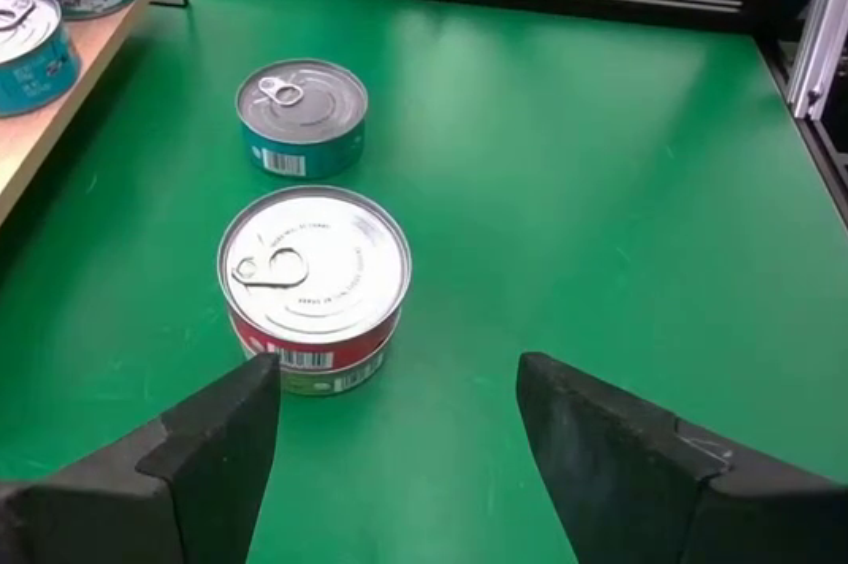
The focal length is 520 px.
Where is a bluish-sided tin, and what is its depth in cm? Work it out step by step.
Pixel: (303, 97)
Endpoints: (241, 118), (363, 118)
Apparent span = 363 - 241 = 122 px
True span ≈ 7.7 cm
Depth = focal length · true span / apparent span = 520 · 7.7 / 122 = 32.8 cm
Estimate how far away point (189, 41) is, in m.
0.417
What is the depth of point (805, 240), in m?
0.324
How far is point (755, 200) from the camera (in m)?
0.342
